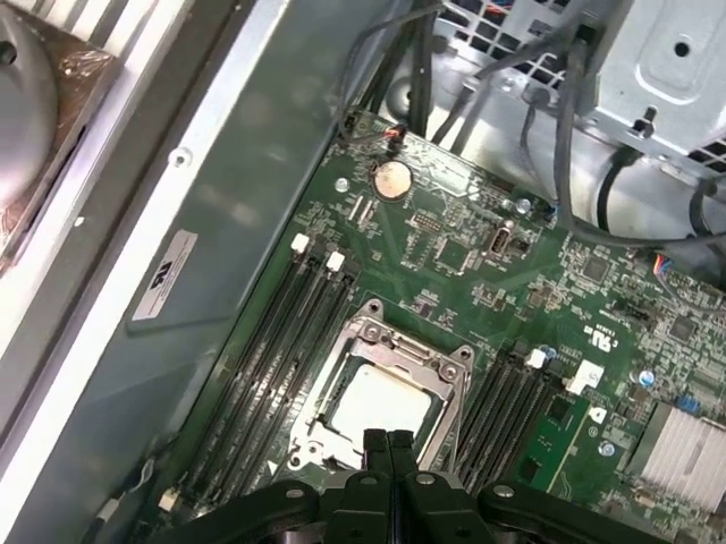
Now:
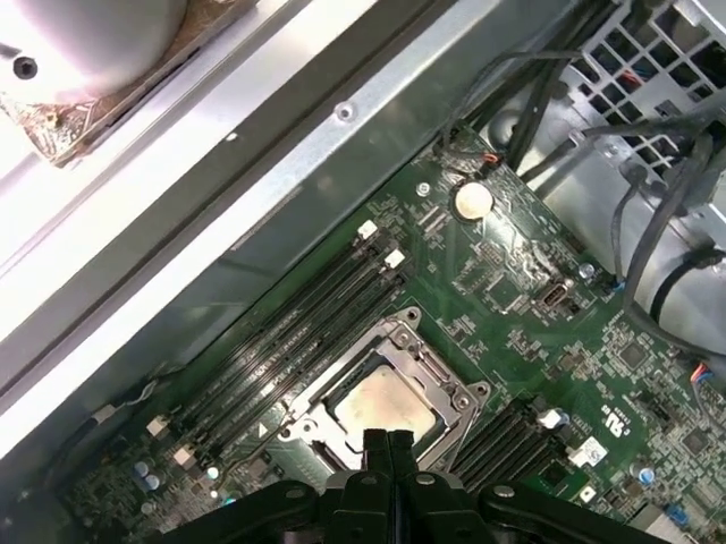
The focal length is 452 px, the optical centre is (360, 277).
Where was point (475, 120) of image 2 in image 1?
[371, 101]
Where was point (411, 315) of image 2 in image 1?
[373, 308]
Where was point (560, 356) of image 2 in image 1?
[528, 295]
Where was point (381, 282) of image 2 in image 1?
[334, 287]
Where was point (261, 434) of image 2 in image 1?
[273, 471]
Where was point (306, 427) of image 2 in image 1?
[312, 449]
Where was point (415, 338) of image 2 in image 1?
[384, 328]
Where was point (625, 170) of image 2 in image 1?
[529, 97]
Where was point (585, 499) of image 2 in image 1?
[599, 420]
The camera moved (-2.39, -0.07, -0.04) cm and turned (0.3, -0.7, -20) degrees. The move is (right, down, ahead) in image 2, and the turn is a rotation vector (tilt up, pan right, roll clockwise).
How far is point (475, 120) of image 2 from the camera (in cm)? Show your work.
Match in image 1: (371, 101)
Lens distortion: small
Without the rotation = (371, 101) rotated by (-0.3, 0.7, 20) degrees = (435, 119)
Shift in x = 435 - 475 = -40 px
Pixels from centre = 435 - 360 = 75 px
Depth = (focal length * move right - pixels from centre * move ahead) / shift = (452 * (-2.39) - 75 * (-0.04)) / (-40) = (-1080.28 - (-3)) / (-40) = -1077.28 / (-40) = 26.9 cm
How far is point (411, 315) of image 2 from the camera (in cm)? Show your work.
Match in image 1: (373, 308)
Lens distortion: small
Without the rotation = (373, 308) rotated by (-0.3, 0.7, 20) degrees = (367, 314)
Shift in x = 367 - 411 = -44 px
Pixels from centre = 367 - 360 = 7 px
Depth = (focal length * move right - pixels from centre * move ahead) / shift = (452 * (-2.39) - 7 * (-0.04)) / (-44) = (-1080.28 - (-0.28)) / (-44) = -1080 / (-44) = 24.5 cm
